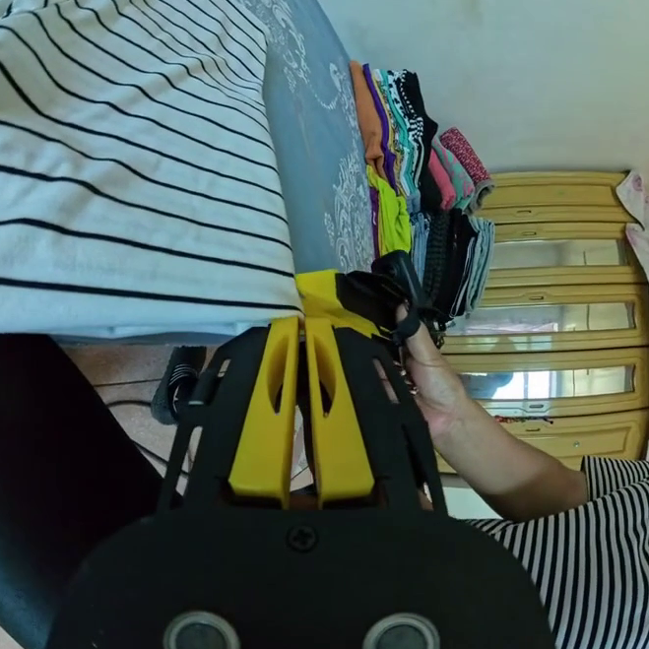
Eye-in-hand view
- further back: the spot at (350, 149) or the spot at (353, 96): the spot at (353, 96)
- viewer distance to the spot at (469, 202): 1.34 m
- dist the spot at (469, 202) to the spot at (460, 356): 1.07 m
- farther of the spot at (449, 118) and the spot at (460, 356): the spot at (460, 356)
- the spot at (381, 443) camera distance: 0.07 m
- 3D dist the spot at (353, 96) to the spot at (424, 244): 0.77 m
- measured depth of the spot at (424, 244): 1.33 m
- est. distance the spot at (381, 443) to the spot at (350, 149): 0.85 m
